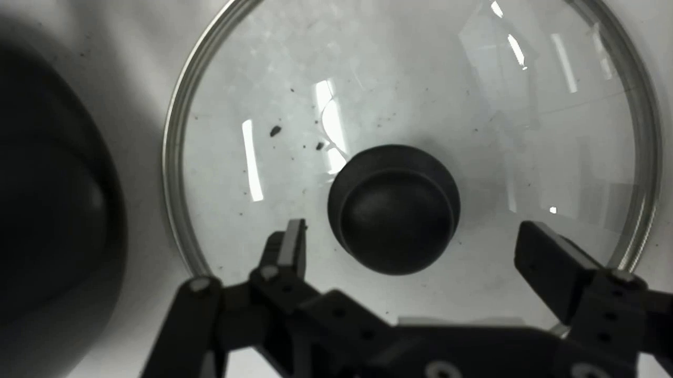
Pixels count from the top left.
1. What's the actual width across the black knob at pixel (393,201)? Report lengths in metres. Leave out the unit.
0.063
